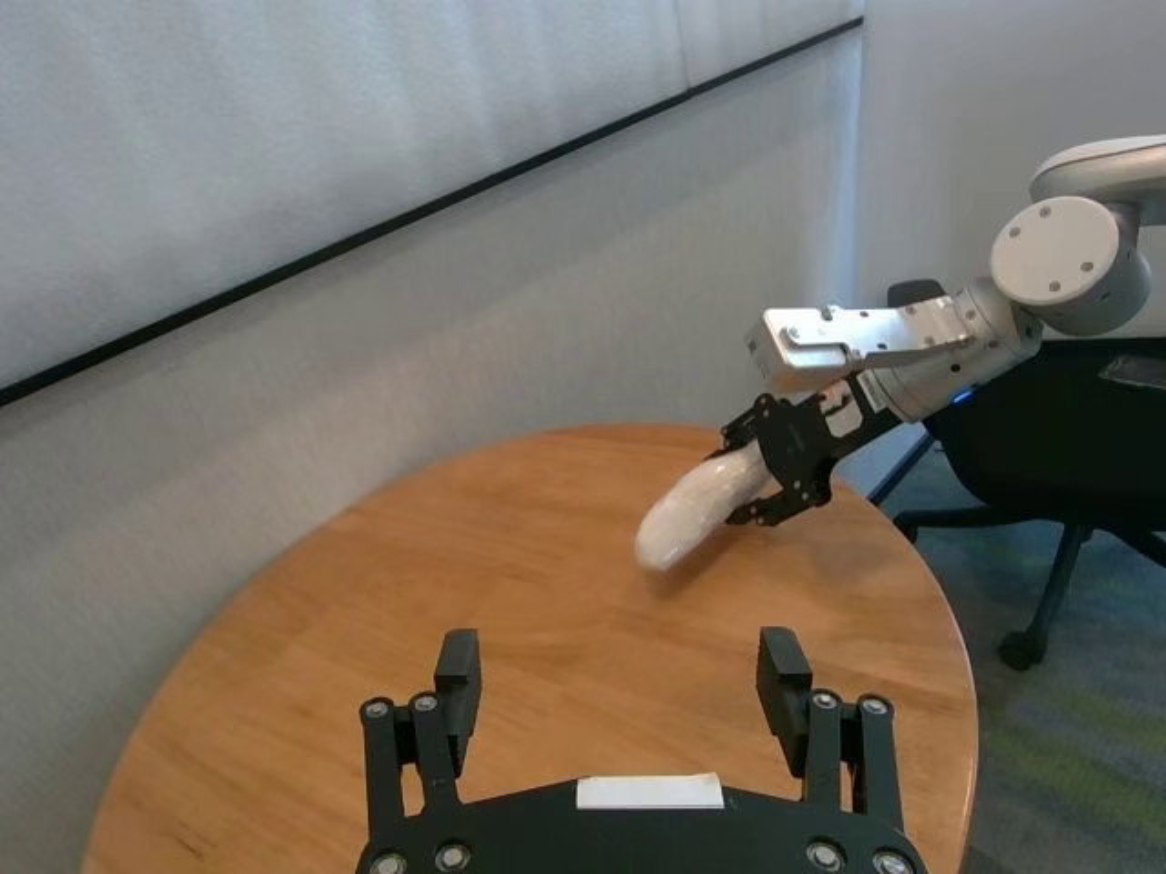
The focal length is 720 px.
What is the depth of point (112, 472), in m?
0.58
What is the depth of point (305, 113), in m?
0.59
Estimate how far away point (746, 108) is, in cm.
99.3
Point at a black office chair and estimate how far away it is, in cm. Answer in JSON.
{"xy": [1057, 474], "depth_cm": 98.5}
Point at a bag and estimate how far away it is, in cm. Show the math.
Location: (702, 516)
Edges: (636, 554), (760, 456)
Apparent size = √((760 - 636)² + (554 - 456)²) = 158 px
Real size ≈ 11.6 cm
Distance = focal length × real size / apparent size = 720 × 11.6 / 158 = 52.9 cm
